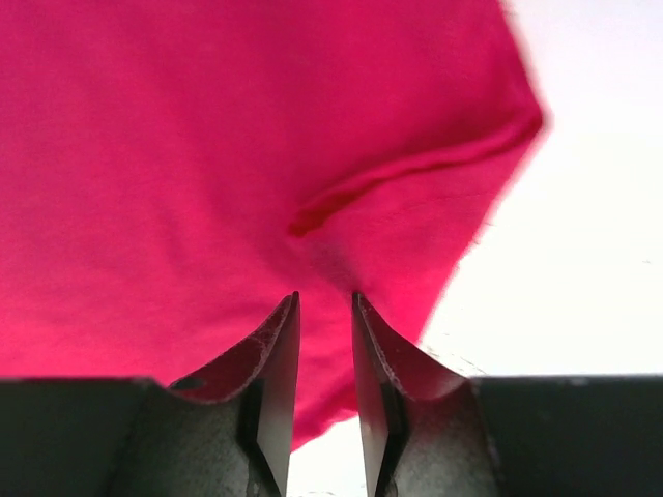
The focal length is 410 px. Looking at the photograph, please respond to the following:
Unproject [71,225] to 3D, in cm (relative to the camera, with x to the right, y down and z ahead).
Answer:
(-8.8, -0.8, 13.7)

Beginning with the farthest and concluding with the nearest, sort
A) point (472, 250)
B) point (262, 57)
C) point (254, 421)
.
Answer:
point (472, 250) > point (262, 57) > point (254, 421)

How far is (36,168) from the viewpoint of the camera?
12.6 centimetres

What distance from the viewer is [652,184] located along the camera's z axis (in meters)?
0.155

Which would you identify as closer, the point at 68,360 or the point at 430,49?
the point at 430,49

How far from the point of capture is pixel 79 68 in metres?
0.114

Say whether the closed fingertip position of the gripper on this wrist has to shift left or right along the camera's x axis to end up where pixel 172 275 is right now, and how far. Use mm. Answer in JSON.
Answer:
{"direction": "left", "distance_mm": 57}

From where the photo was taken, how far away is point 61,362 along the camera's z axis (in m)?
0.167

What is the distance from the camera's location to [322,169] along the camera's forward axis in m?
0.137

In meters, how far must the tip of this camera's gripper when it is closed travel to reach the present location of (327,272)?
0.015

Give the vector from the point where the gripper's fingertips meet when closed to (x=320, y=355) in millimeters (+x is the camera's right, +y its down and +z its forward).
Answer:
(-2, 26, 29)

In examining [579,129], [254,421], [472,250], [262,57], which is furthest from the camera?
[472,250]

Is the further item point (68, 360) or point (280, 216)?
point (68, 360)

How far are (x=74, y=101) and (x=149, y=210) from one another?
1.52 inches

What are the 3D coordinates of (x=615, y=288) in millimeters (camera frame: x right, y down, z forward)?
(128, 17, 180)

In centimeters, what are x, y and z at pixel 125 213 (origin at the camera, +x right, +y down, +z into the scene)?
(-6.9, -1.2, 13.7)

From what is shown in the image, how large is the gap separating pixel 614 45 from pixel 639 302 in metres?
0.120

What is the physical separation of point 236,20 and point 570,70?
106 millimetres

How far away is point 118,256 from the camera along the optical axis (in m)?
0.145

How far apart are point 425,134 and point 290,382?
89mm

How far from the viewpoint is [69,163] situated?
0.127m

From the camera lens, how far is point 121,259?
14.6 cm

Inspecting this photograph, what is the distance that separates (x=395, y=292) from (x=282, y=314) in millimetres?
58

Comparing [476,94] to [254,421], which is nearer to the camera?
[254,421]

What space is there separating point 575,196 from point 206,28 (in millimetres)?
141

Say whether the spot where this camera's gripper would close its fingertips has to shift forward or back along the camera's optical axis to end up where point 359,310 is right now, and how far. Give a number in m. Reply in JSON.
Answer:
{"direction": "back", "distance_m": 0.023}

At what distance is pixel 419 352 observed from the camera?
9.3 cm
